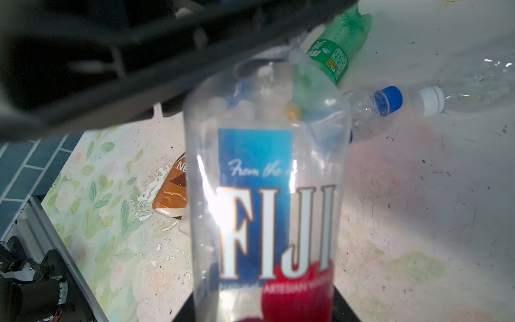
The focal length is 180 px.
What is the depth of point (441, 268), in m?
0.20
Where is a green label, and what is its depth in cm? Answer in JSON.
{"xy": [324, 51], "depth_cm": 23.5}
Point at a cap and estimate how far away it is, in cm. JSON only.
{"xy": [428, 98], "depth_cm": 21.3}
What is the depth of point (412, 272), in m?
0.20
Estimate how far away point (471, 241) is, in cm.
19.3
